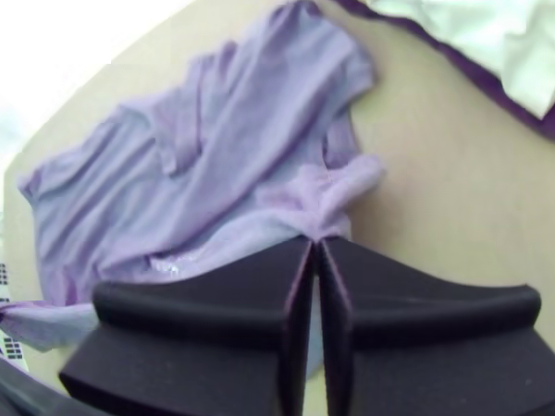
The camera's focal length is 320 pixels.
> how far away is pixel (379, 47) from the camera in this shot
around 248 millimeters
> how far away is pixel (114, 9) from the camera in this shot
around 390 millimeters
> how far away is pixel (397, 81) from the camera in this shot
around 239 millimeters
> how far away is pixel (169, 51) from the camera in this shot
around 364 millimeters
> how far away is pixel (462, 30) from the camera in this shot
around 175 millimeters
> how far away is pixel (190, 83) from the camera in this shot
around 317 millimeters
